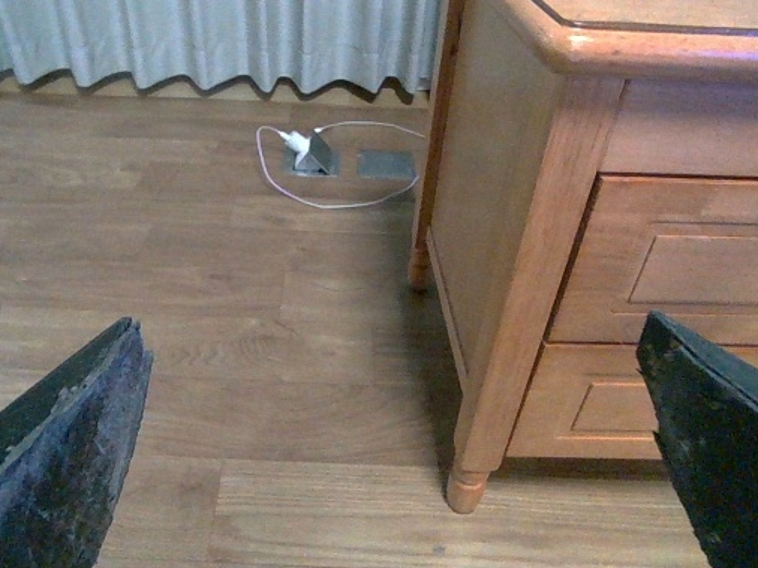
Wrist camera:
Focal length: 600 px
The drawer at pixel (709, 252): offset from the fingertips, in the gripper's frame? Right 261 mm; down 162 mm; forward 275 mm.
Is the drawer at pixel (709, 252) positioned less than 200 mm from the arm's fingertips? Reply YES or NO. NO.
